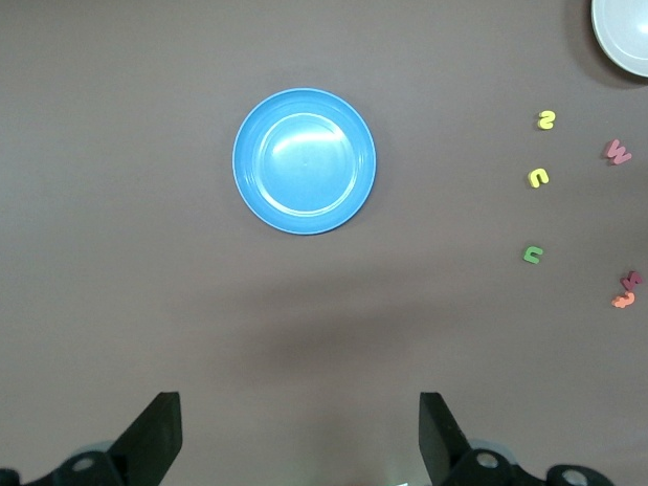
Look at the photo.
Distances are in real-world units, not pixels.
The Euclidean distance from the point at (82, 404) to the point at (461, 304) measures 0.620 m.
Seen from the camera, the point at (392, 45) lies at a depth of 0.555 m.
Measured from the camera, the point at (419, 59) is 0.558 m away.
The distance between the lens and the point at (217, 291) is 0.613 m.
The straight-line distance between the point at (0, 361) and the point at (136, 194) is 0.353 m.
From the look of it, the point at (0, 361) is 0.635 m from the camera.
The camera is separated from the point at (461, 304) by 0.613 m.
